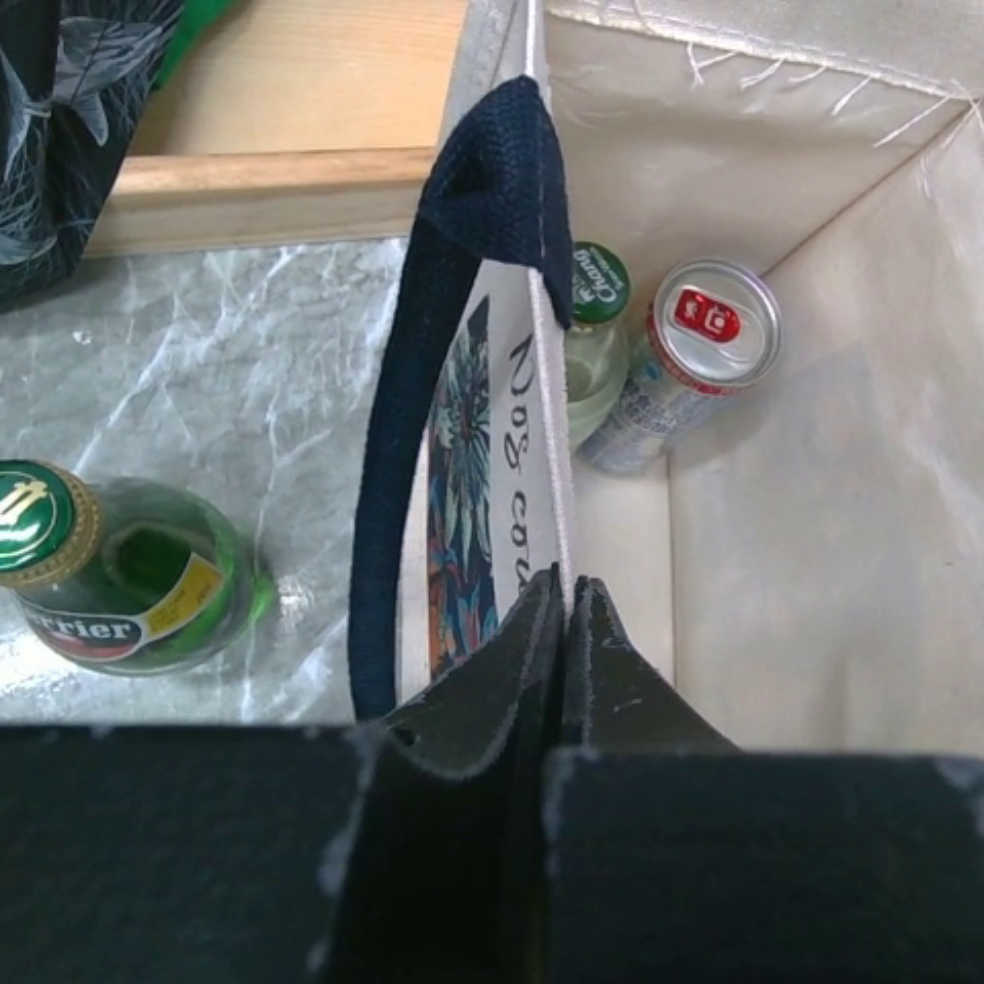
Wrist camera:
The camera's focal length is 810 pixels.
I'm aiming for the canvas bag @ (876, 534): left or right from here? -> Right.
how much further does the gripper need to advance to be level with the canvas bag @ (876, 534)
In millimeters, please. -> 90 millimeters.
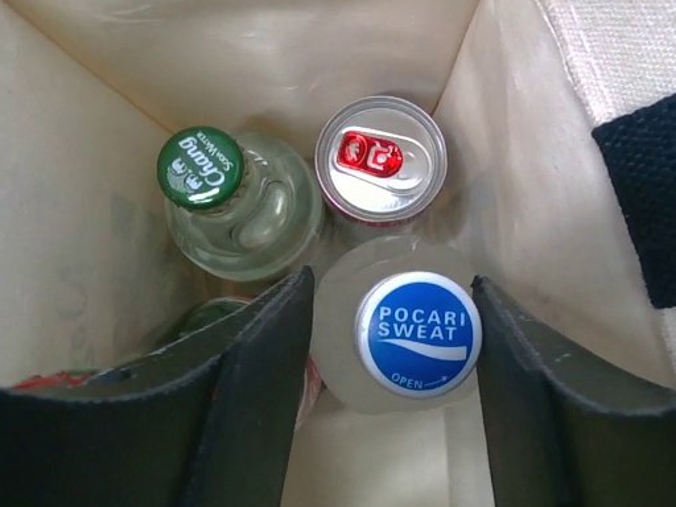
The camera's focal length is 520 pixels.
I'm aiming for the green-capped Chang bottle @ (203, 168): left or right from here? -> Left.
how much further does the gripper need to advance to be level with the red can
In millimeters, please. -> 66 millimeters.
